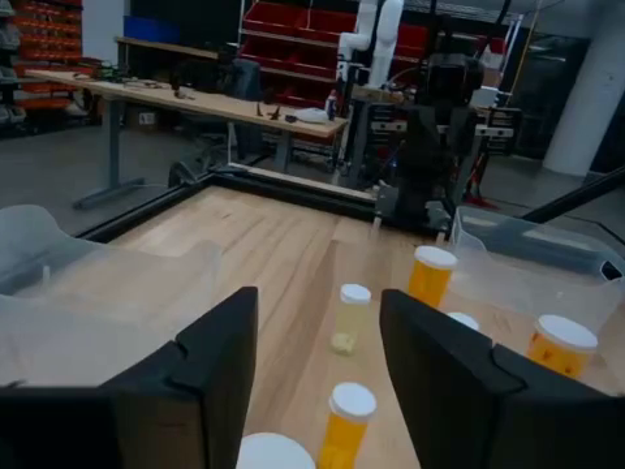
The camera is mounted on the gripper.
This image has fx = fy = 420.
### Teleop here, how wide is the white cap located at (352, 399) so I can set the jaws? No need to be exact.
Side to side, the width of the white cap located at (352, 399) is about 0.03 metres.

